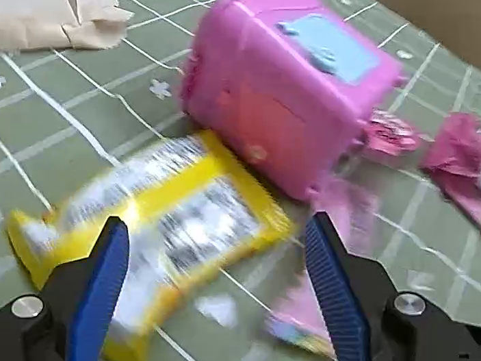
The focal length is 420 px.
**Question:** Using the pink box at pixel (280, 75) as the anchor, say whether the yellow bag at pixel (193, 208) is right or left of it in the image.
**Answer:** left

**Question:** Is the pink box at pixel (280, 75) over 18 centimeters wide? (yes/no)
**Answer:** no

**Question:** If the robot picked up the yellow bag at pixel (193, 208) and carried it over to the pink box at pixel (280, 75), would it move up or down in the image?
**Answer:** up

